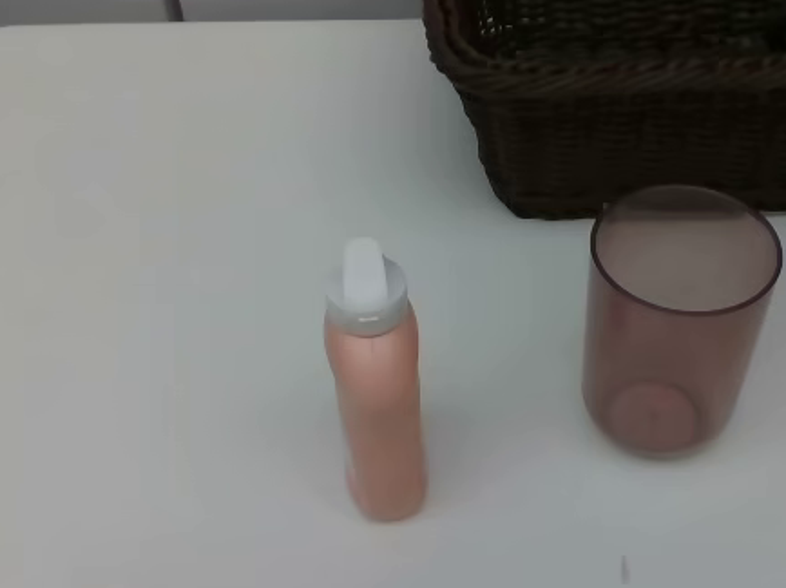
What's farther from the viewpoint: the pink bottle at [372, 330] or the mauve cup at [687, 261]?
The mauve cup
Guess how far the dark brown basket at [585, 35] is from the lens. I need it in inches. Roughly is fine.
25 in
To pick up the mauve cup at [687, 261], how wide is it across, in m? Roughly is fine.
0.06 m
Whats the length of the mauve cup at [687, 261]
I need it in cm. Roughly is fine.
11 cm
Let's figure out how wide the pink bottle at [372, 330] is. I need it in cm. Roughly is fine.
3 cm
